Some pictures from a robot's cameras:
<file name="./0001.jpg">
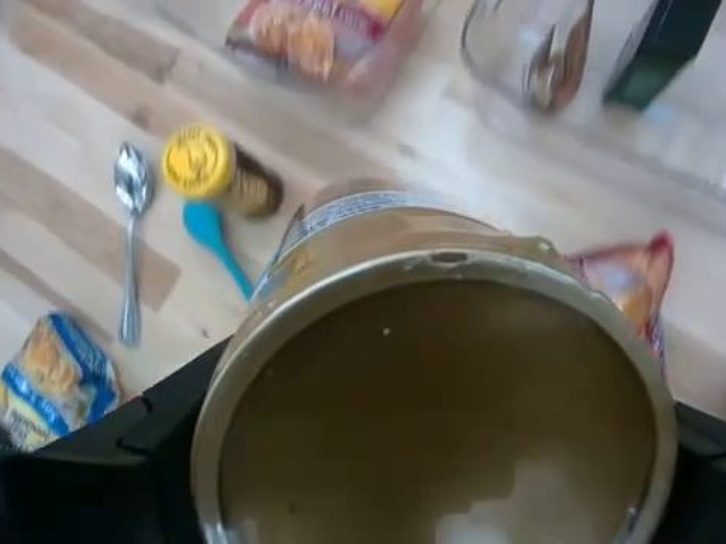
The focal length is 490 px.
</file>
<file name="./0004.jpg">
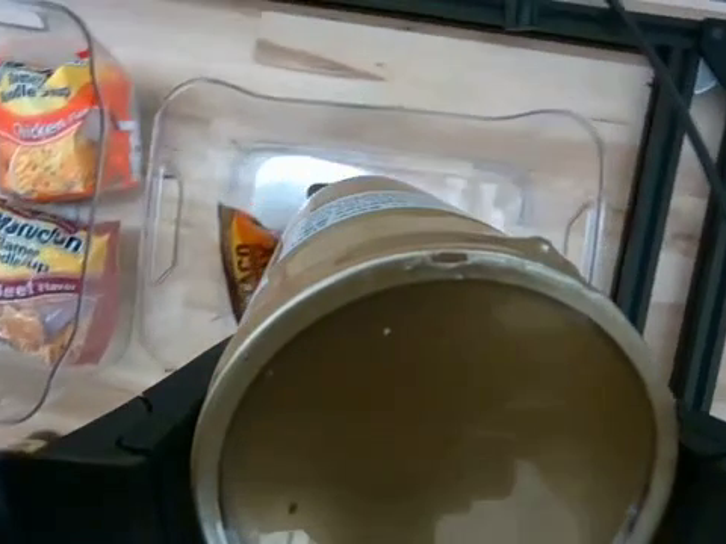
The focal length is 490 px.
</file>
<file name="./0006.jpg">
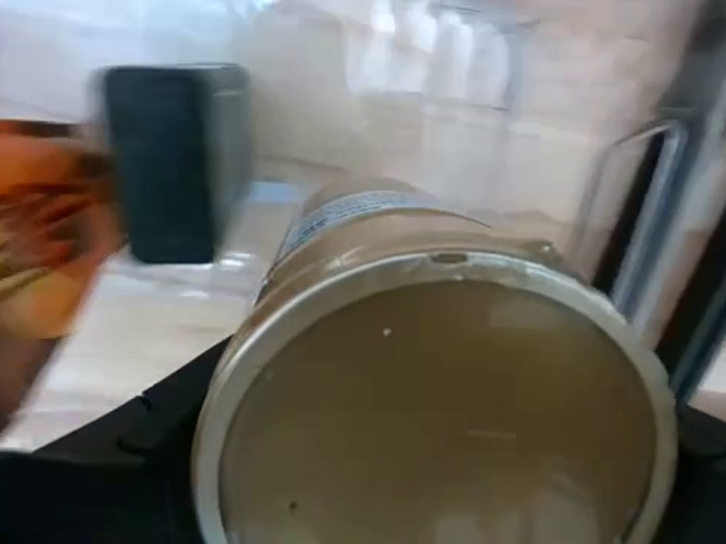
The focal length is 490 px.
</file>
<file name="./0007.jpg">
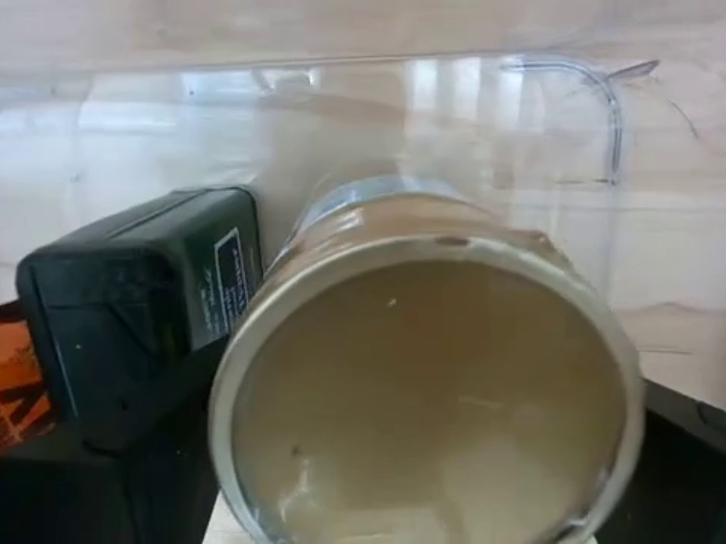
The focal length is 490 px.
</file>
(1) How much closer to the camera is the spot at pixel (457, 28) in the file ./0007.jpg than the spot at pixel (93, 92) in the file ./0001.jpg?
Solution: 31.3 centimetres
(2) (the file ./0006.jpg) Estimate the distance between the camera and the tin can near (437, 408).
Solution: 6.5 centimetres
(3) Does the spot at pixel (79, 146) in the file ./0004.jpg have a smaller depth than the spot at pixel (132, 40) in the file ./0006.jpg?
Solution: no
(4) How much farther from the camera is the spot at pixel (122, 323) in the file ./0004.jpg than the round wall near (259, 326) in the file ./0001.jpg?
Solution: 33.1 centimetres
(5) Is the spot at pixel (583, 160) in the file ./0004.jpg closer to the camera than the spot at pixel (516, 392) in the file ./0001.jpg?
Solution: no
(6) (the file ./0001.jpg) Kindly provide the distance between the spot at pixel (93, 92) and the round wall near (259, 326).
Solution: 51.3 centimetres
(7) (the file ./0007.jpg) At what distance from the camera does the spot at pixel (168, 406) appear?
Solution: 7.0 centimetres
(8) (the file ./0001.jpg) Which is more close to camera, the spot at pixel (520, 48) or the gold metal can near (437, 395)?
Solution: the gold metal can near (437, 395)
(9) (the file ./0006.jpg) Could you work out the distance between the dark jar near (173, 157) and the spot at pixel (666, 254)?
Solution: 25.0 centimetres
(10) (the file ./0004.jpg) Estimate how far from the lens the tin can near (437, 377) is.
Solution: 6.6 centimetres
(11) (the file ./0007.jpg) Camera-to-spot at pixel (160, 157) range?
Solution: 16.6 centimetres
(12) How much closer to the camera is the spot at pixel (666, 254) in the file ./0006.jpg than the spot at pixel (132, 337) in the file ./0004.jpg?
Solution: 12.7 centimetres
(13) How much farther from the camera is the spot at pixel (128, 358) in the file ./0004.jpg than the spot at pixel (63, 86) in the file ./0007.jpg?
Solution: 23.4 centimetres
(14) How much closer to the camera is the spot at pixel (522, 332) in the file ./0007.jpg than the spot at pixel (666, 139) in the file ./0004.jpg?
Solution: 29.8 centimetres
